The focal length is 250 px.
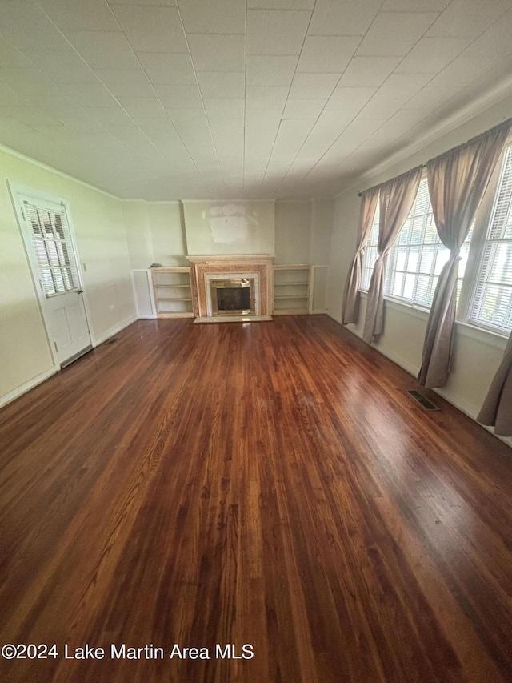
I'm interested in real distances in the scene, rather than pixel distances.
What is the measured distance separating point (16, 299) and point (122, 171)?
89.2 inches

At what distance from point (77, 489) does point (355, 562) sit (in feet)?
5.50

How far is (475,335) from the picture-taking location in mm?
2215

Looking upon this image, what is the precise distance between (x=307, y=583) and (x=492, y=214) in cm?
286

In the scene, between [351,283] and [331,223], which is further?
[331,223]

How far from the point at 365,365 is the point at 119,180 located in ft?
15.4

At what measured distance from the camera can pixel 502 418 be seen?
71.6 inches

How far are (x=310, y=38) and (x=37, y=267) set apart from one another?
136 inches

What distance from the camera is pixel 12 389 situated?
2672mm

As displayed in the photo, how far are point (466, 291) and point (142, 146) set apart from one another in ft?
11.9

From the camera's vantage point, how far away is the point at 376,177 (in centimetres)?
371

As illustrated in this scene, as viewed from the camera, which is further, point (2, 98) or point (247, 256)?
point (247, 256)

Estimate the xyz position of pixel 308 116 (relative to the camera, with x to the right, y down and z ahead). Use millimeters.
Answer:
(459, -1967, 2217)

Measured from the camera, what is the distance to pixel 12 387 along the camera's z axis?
2676mm

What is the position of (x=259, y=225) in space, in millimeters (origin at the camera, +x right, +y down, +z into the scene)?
(80, -2585, 5645)

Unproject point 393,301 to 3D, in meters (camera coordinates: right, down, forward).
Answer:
(1.86, -0.54, 3.43)

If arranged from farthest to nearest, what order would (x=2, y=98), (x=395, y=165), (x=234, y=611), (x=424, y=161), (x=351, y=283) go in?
(x=351, y=283) > (x=395, y=165) > (x=424, y=161) > (x=2, y=98) > (x=234, y=611)

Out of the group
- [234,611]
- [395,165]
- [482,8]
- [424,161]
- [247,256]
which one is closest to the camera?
[234,611]

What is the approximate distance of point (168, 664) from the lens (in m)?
0.91

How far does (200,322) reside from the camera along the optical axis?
5.55 m

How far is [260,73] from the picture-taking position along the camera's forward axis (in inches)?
65.4

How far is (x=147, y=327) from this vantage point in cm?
538

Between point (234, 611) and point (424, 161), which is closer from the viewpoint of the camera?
point (234, 611)
